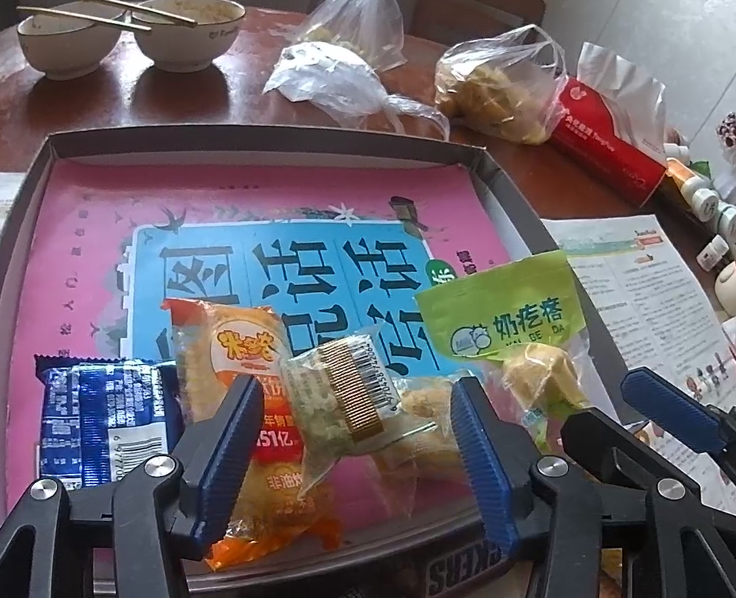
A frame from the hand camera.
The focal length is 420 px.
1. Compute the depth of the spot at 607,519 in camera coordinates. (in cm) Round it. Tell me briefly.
About 7 centimeters from the camera.
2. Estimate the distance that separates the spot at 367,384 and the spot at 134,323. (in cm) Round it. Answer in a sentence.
I'd say 11 centimeters.
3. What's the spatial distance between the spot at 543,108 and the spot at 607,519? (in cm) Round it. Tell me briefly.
44 centimeters
